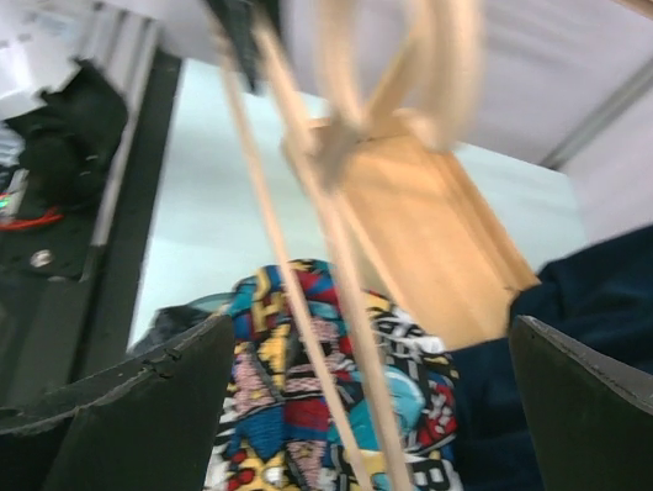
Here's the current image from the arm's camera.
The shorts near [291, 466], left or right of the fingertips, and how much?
Looks like 6.4 centimeters left.

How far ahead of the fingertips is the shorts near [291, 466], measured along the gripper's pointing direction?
3.1 centimeters ahead.

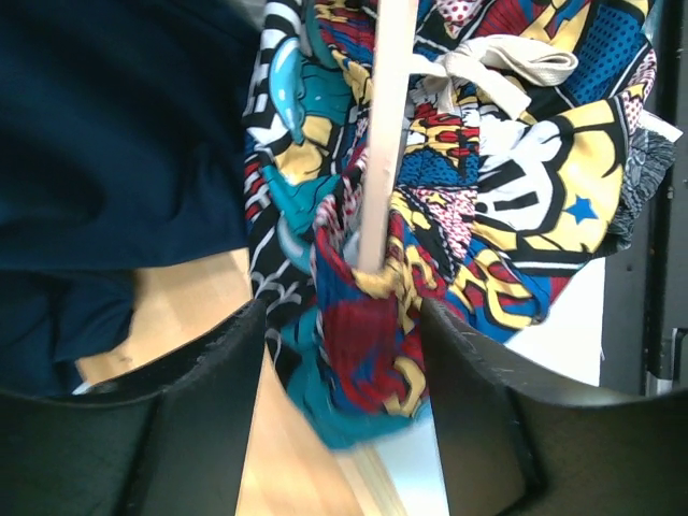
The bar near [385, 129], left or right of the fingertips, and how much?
Looks like 1.5 centimeters right.

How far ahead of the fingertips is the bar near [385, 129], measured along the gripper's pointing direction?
3.2 centimeters ahead.

